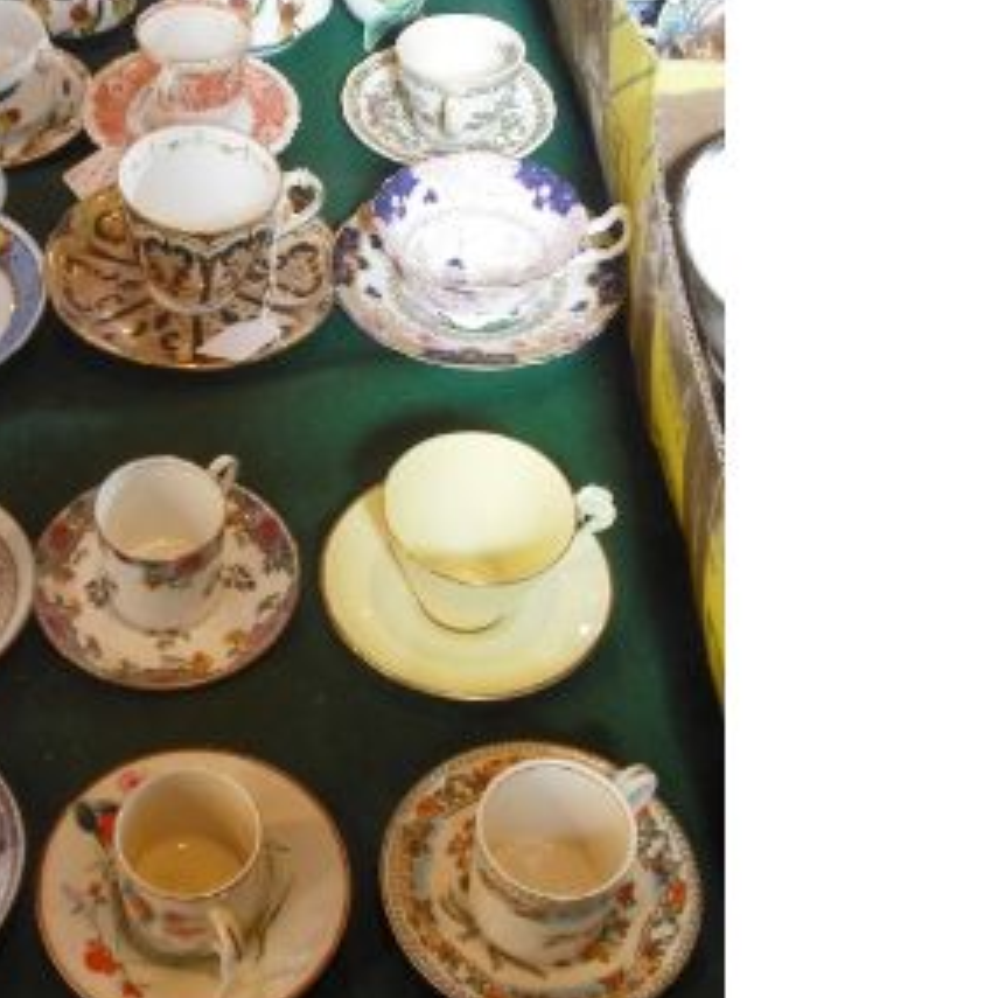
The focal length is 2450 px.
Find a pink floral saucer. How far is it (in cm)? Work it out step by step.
Location: (194, 985)
Endpoints: (40, 929), (348, 884)
Size in the image = √((348 - 40)² + (929 - 884)²) = 311 px
Physical size ≈ 12.1 cm
Distance = focal length × physical size / size in the image = 2450 × 12.1 / 311 = 95.3 cm
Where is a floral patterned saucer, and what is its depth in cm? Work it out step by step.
Location: (509, 978)
Endpoints: (383, 852), (684, 964)
Size in the image = √((684 - 383)² + (964 - 852)²) = 321 px
Physical size ≈ 12.4 cm
Distance = focal length × physical size / size in the image = 2450 × 12.4 / 321 = 94.6 cm
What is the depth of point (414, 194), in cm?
118.6
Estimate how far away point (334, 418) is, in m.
1.12
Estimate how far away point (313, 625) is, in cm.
104.2
